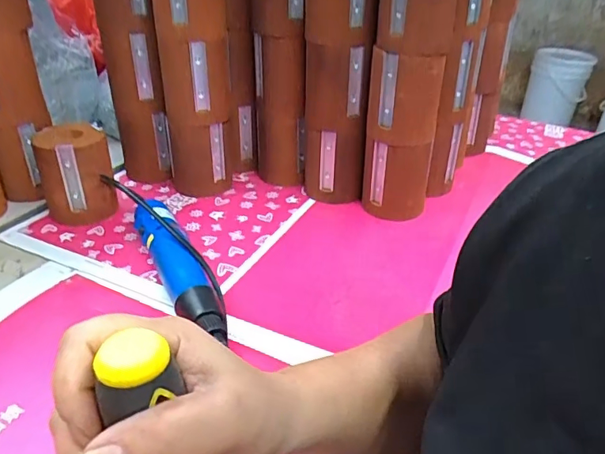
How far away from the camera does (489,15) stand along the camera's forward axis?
676mm

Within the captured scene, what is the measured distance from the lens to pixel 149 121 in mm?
656

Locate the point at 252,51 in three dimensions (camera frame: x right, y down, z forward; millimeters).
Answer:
(-61, -215, 617)

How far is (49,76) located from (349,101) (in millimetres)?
446

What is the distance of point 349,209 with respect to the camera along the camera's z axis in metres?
0.640

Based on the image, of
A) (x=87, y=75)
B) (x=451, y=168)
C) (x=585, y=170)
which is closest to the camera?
(x=585, y=170)

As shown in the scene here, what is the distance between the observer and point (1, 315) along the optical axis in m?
0.473

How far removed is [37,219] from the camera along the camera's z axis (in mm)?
602

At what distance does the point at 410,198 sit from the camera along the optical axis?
0.597 meters

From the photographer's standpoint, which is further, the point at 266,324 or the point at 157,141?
the point at 157,141

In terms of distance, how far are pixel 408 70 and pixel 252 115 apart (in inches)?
9.40

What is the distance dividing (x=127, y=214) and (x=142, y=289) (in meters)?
0.143

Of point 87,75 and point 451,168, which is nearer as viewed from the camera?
point 451,168

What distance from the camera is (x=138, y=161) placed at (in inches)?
27.52

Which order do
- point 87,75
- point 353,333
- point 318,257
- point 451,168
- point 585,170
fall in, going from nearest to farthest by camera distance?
1. point 585,170
2. point 353,333
3. point 318,257
4. point 451,168
5. point 87,75

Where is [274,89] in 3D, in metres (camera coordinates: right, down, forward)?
(-0.035, -0.173, 0.637)

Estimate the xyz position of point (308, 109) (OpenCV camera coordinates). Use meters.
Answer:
(0.007, -0.144, 0.618)

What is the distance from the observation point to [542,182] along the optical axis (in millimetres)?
220

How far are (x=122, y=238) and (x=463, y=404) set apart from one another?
0.466 metres

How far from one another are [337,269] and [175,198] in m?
0.253

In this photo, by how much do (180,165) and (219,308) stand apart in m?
0.280

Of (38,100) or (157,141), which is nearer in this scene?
(38,100)

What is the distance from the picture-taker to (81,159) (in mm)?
557
